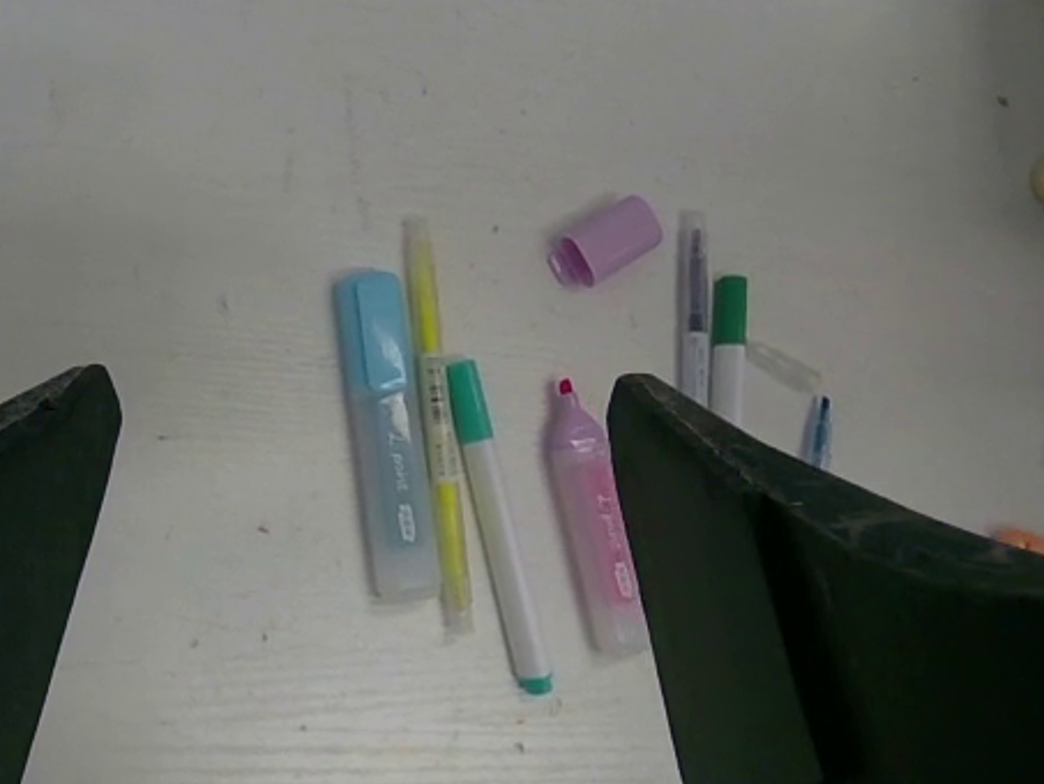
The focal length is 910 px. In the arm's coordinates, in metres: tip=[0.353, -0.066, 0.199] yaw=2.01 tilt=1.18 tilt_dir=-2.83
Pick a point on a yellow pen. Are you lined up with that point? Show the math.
Yellow pen: at (445, 471)
Spot straight below the gripper: (223, 471)
Offset right in the picture ≈ 0.079 m
Offset up in the picture ≈ 0.001 m
Picture right, in the arm's axes = (cos(yaw), sin(yaw)) = (cos(2.01), sin(2.01)) = (-0.425, 0.905)
Picture up, in the arm's axes = (-sin(yaw), cos(yaw)) = (-0.905, -0.425)
Move = offset right · picture right + offset up · picture up = 0.079 · (-0.425, 0.905) + 0.001 · (-0.905, -0.425) = (-0.034, 0.071) m
Target = tip + move = (0.353, -0.066) + (-0.034, 0.071) = (0.319, 0.005) m
Distance to move = √((-0.034)² + 0.071²) = 0.079 m
Lined up (within 0.02 m)? 0.079 ≥ 0.02, so no
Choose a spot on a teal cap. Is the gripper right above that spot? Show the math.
Teal cap: at (466, 395)
Spot straight below the gripper: (223, 471)
Offset right in the picture ≈ 0.087 m
Offset up in the picture ≈ 0.030 m
Picture right, in the arm's axes = (cos(yaw), sin(yaw)) = (cos(2.01), sin(2.01)) = (-0.425, 0.905)
Picture up, in the arm's axes = (-sin(yaw), cos(yaw)) = (-0.905, -0.425)
Move = offset right · picture right + offset up · picture up = 0.087 · (-0.425, 0.905) + 0.030 · (-0.905, -0.425) = (-0.064, 0.066) m
Target = tip + move = (0.353, -0.066) + (-0.064, 0.066) = (0.289, 0.000) m
Distance to move = √((-0.064)² + 0.066²) = 0.092 m
Lined up (within 0.02 m)? 0.092 ≥ 0.02, so no
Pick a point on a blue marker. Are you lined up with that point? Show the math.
Blue marker: at (369, 294)
Spot straight below the gripper: (223, 471)
Offset right in the picture ≈ 0.047 m
Offset up in the picture ≈ 0.064 m
Picture right, in the arm's axes = (cos(yaw), sin(yaw)) = (cos(2.01), sin(2.01)) = (-0.425, 0.905)
Picture up, in the arm's axes = (-sin(yaw), cos(yaw)) = (-0.905, -0.425)
Move = offset right · picture right + offset up · picture up = 0.047 · (-0.425, 0.905) + 0.064 · (-0.905, -0.425) = (-0.078, 0.015) m
Target = tip + move = (0.353, -0.066) + (-0.078, 0.015) = (0.275, -0.051) m
Distance to move = √((-0.078)² + 0.015²) = 0.079 m
Lined up (within 0.02 m)? 0.079 ≥ 0.02, so no
